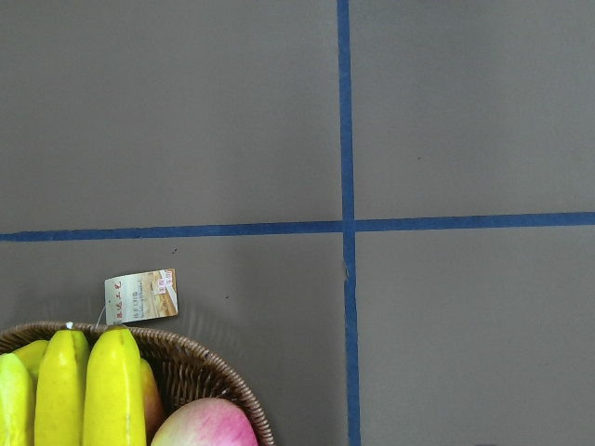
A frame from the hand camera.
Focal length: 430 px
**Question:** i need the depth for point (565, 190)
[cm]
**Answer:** 33.4 centimeters

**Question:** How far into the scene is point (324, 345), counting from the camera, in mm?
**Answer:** 365 millimeters

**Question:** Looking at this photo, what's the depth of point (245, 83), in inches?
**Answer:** 15.2 inches

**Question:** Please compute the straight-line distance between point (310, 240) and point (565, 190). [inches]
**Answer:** 8.1 inches

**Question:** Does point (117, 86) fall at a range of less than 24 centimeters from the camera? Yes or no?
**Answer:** no

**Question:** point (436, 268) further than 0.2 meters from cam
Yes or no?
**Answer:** yes

